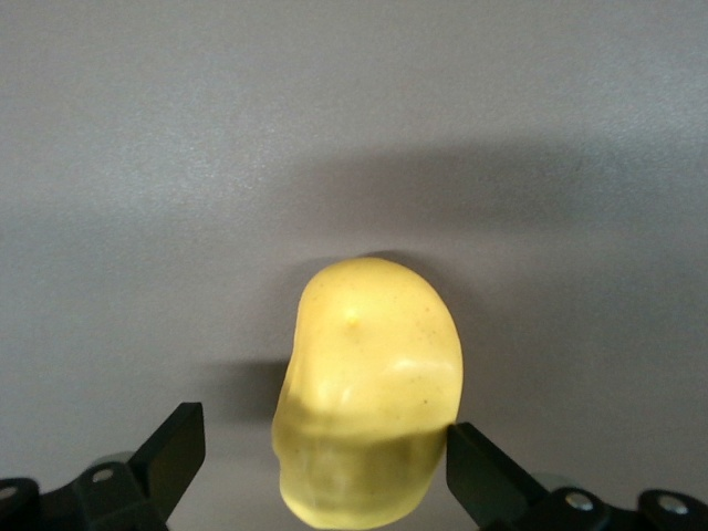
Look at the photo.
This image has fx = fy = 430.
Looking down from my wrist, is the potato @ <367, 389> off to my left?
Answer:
no
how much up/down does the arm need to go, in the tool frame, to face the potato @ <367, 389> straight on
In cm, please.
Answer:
up: 2.8 centimetres
